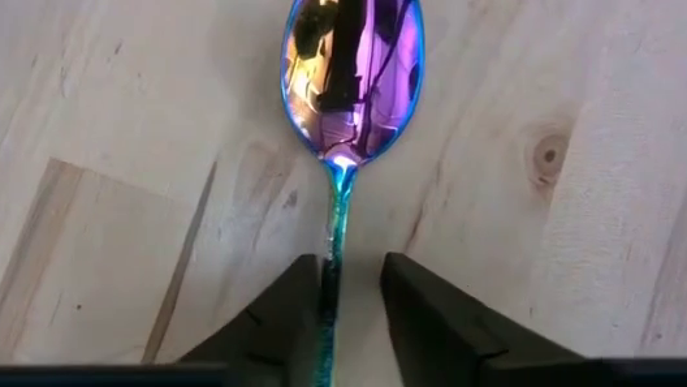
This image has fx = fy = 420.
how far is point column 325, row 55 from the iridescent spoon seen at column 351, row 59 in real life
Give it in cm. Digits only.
0.6
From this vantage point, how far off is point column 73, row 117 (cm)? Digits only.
10.3
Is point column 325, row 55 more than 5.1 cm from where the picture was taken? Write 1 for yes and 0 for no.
1
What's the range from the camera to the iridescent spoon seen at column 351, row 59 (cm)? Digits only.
9.1
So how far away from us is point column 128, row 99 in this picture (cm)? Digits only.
10.4
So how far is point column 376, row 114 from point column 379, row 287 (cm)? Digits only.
4.1
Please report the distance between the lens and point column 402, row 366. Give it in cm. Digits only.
9.7
